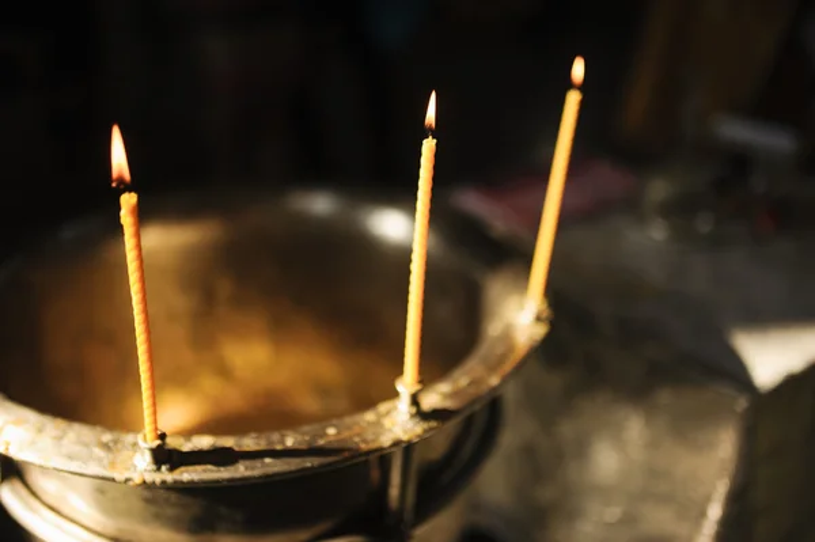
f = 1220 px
[request] Which is the more distant of the candle at (135, 277) and the spot at pixel (348, 443)? Use a full sentence.
[reply] Comparing how far the candle at (135, 277) and the spot at pixel (348, 443) are from the camera, the farther is the spot at pixel (348, 443).
[request] What's the distance to the candle flame at (118, 159) from the camera position? Use a full sentence.
[reply] The candle flame at (118, 159) appears at a camera distance of 22.2 inches.
[request] Please give distance of the candle flame at (118, 159) from the candle at (135, 277). Use a full sentence.
[reply] The real-world distance between the candle flame at (118, 159) and the candle at (135, 277) is approximately 2.2 inches.
[request] Is it the spot at pixel (64, 462) or the spot at pixel (486, 435) that's farther from the camera? Use a full sentence.
[reply] In terms of distance to the camera, between the spot at pixel (64, 462) and the spot at pixel (486, 435) the larger belongs to the spot at pixel (486, 435).
